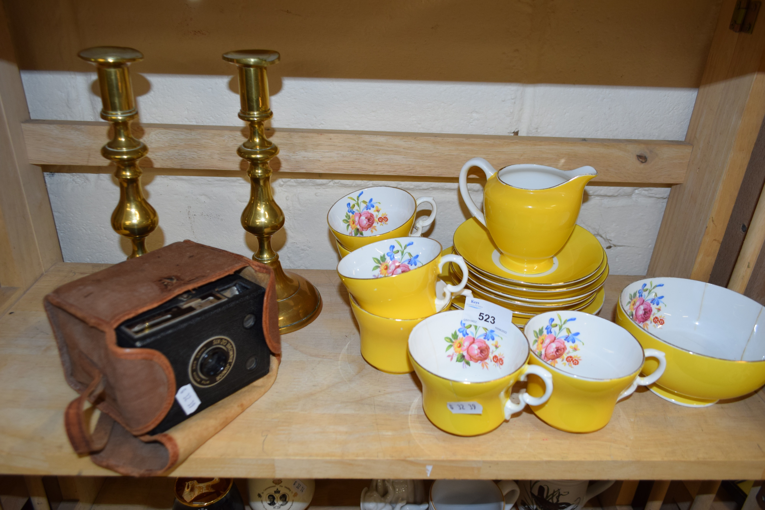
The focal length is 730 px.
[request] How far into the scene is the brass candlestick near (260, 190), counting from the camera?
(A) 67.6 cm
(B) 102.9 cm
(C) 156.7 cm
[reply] A
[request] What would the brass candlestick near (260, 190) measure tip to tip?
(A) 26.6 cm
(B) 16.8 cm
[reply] A
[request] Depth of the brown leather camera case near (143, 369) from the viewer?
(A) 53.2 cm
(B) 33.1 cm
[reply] A
